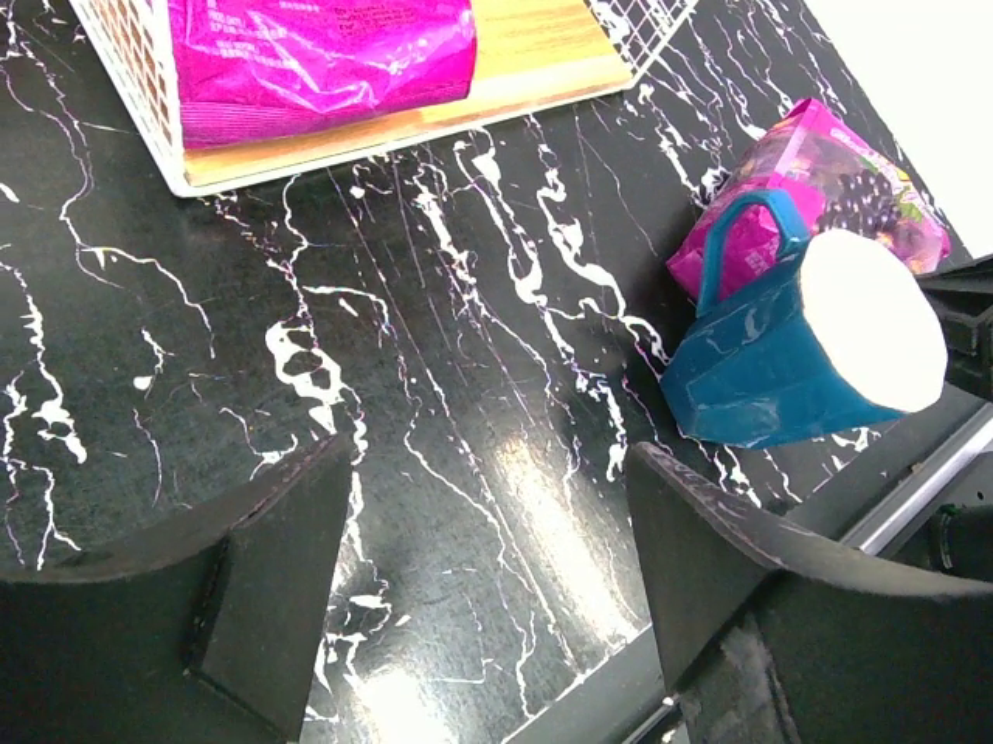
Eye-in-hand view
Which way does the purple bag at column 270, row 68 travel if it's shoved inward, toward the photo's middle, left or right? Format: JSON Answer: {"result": "right"}
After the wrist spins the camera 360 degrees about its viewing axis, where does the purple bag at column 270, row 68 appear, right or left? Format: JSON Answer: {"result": "left"}
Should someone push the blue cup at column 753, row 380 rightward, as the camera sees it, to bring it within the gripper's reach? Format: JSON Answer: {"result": "no"}
